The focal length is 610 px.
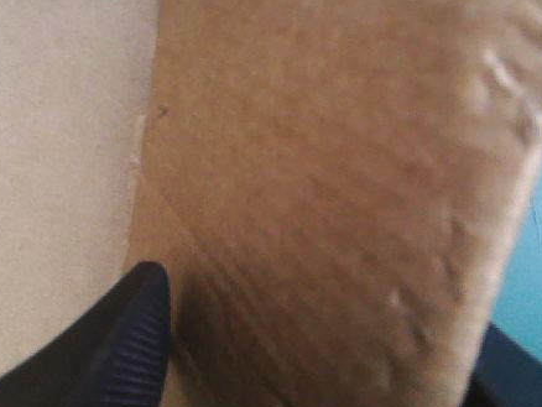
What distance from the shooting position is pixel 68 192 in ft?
0.586

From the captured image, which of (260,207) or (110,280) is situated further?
(110,280)

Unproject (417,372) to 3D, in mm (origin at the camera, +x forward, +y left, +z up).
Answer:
(79, -18, -21)

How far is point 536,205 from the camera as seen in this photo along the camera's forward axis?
0.166m

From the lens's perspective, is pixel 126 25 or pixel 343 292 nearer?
pixel 343 292

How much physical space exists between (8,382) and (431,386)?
53mm

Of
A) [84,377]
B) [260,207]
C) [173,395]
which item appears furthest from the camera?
[173,395]

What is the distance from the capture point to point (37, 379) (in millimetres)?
80

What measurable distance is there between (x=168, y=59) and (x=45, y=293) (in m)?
0.085

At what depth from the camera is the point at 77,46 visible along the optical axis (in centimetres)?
16.5

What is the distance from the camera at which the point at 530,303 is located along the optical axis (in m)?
0.174

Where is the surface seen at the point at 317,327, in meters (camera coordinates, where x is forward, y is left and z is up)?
(0.092, -0.007, -0.018)

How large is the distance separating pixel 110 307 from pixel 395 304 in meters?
0.046

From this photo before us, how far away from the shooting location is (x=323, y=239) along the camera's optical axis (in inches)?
3.56

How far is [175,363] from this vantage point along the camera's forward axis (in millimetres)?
136

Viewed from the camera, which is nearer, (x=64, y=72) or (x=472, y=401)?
(x=472, y=401)

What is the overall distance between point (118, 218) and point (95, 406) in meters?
0.103

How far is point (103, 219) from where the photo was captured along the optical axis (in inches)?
7.09

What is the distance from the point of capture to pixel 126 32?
0.162 metres

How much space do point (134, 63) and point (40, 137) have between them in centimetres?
3.6

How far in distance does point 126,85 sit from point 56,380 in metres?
0.103

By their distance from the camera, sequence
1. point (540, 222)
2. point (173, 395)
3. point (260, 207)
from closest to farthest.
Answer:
1. point (260, 207)
2. point (173, 395)
3. point (540, 222)

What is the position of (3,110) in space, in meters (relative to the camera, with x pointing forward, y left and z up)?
(0.173, 0.075, 0.026)
